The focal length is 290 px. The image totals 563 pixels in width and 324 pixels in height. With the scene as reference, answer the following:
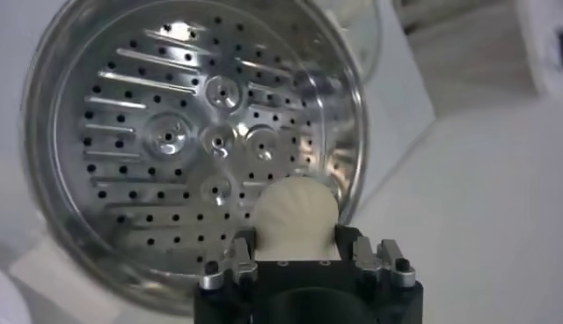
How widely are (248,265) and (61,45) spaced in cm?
18.6

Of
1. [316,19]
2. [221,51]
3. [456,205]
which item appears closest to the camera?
[316,19]

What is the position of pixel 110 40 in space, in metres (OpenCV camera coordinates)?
(-0.149, -0.109, 0.246)

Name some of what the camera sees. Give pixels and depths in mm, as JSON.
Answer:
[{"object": "baozi", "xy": [297, 217], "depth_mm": 223}]

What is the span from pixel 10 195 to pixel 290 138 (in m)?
0.33

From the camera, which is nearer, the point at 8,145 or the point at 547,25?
the point at 8,145

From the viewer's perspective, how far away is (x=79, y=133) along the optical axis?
243mm

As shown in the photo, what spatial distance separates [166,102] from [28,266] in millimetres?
166

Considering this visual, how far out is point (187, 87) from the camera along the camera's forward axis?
0.29 m

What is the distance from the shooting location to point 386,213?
1.917ft

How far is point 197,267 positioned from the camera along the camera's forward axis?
311 mm

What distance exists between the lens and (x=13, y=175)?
0.34 metres

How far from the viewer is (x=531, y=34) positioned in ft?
1.79

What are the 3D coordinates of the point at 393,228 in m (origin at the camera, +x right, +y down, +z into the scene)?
(0.207, 0.115, 0.545)

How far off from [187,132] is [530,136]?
62.6 centimetres

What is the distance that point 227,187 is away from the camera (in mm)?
318

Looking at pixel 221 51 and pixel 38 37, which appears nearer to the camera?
pixel 221 51

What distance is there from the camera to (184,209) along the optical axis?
297 mm
